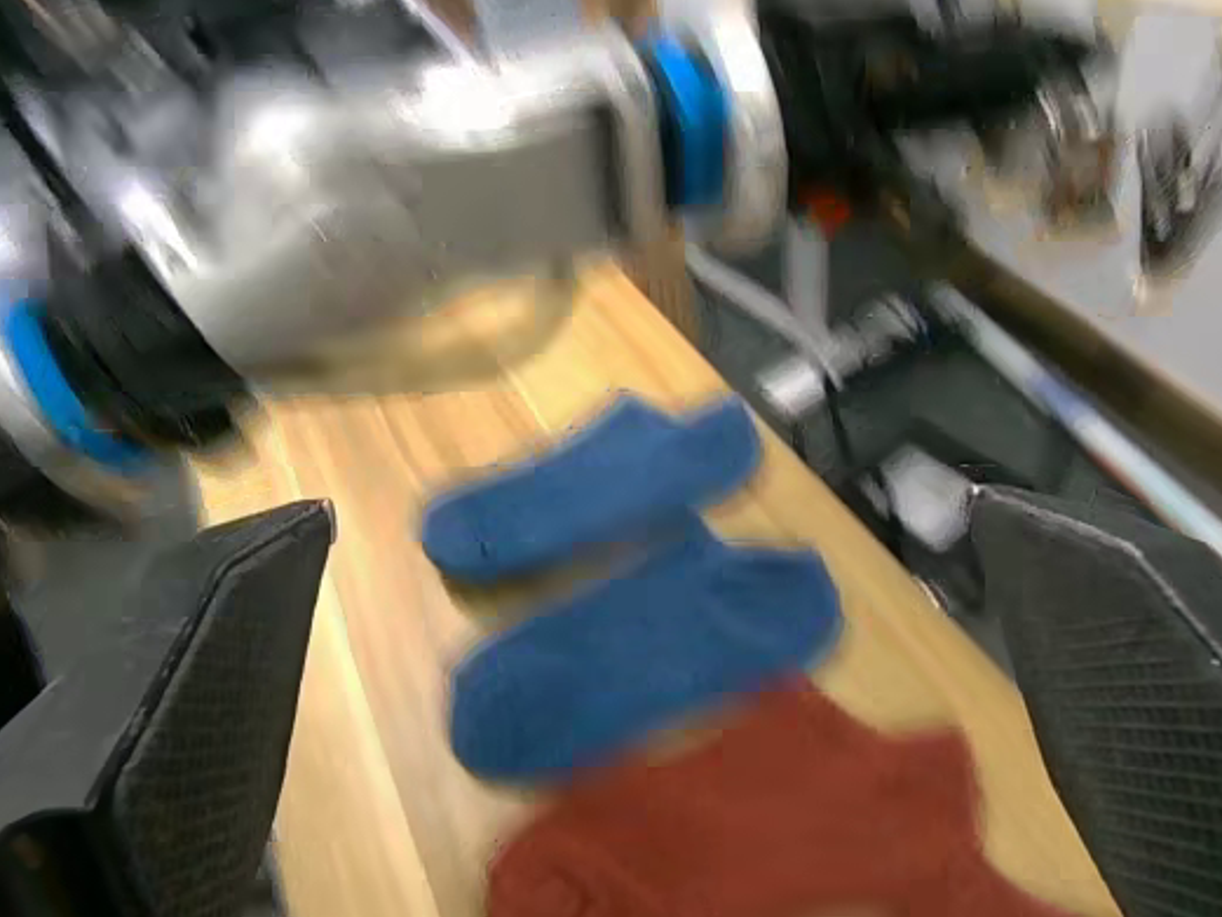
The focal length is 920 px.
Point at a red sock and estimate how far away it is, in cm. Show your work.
Location: (657, 868)
Edge pixels: (489, 916), (965, 751)
Size in the image = sqrt((965 - 489)^2 + (916 - 751)^2) = 504 px
True size ≈ 18.6 cm
Distance from the camera = focal length * true size / size in the image = 920 * 18.6 / 504 = 34.0 cm
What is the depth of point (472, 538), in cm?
44.9
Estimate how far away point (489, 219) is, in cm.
23.7
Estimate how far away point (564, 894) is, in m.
0.33
